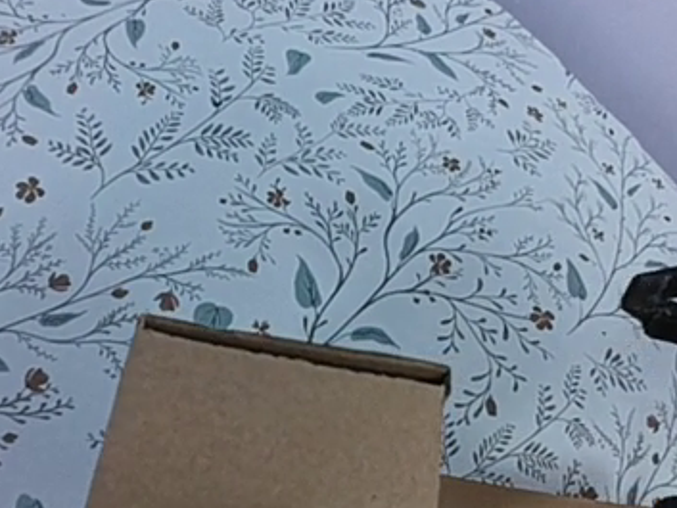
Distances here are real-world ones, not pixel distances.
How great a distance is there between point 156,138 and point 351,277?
0.467 ft

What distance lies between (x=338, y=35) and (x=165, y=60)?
0.480ft

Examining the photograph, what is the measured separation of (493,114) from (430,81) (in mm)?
57

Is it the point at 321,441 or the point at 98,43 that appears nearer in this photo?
the point at 321,441

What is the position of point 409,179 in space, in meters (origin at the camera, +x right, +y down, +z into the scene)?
(0.047, -0.049, 0.429)

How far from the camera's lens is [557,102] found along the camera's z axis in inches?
21.78

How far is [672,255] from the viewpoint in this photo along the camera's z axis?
48.8 cm

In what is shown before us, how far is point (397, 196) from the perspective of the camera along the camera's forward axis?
41.6 centimetres

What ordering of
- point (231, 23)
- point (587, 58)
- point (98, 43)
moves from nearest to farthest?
point (98, 43)
point (231, 23)
point (587, 58)

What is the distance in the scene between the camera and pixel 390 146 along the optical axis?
0.440 metres

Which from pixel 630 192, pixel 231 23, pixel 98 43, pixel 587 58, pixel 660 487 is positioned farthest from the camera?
pixel 587 58

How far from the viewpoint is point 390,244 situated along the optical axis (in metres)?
0.392

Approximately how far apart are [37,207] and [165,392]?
0.837ft

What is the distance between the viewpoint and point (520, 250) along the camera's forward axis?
42.8 centimetres

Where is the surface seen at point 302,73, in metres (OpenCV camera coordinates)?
(-0.026, -0.129, 0.454)

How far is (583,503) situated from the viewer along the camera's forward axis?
0.270 metres

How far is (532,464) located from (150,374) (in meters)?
0.283

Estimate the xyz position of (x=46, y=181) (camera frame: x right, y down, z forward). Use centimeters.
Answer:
(-16.0, -4.0, 33.4)

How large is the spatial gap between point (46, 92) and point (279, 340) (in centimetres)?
32.0

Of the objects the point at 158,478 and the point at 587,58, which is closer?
the point at 158,478

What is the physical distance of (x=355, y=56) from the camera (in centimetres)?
48.5

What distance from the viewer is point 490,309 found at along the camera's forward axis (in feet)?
1.278

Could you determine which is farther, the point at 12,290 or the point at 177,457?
the point at 12,290
